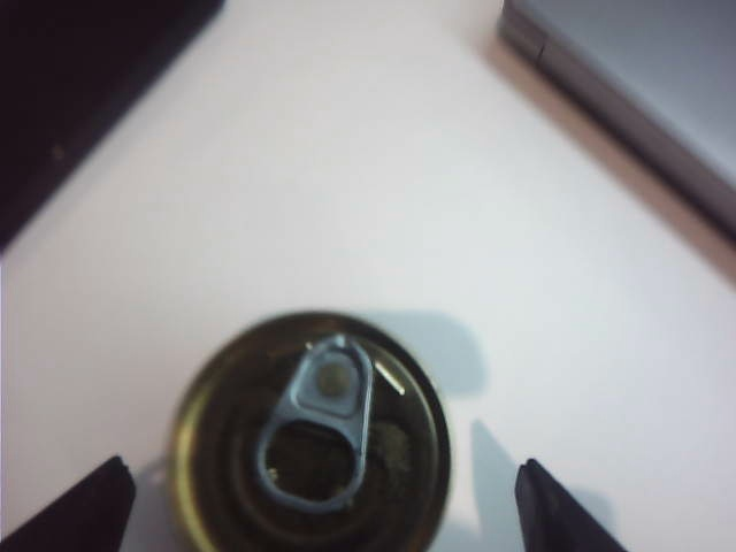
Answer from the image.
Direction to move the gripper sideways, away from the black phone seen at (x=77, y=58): right.
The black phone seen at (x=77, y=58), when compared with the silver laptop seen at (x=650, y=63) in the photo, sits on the left.
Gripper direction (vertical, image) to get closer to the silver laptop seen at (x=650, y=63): up.
